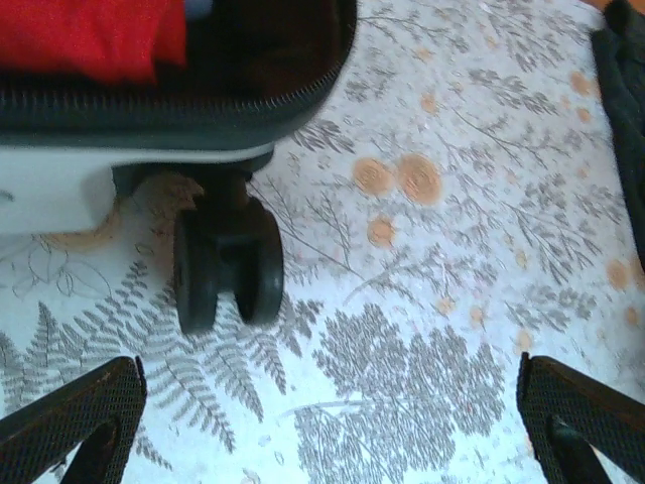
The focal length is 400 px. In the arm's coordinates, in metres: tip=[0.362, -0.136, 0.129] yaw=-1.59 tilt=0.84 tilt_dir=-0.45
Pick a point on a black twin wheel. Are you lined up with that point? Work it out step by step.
Black twin wheel: at (227, 267)
Going straight down, the gripper lands at: (229, 367)
Gap right in the picture ~ -0.014 m
Gap up in the picture ~ 0.041 m
Picture right, in the arm's axes = (cos(yaw), sin(yaw)) = (cos(-1.59), sin(-1.59)) = (-0.019, -1.000)
Picture up, in the arm's axes = (-sin(yaw), cos(yaw)) = (1.000, -0.019)
Move = gap right * picture right + gap up * picture up = -0.014 * (-0.019, -1.000) + 0.041 * (1.000, -0.019) = (0.041, 0.013) m
New position = tip + move = (0.362, -0.136) + (0.041, 0.013) = (0.403, -0.123) m
Length of the move = sqrt(0.041**2 + 0.013**2) = 0.043 m
Lined up (within 0.02 m)? 0.043 >= 0.02, so no
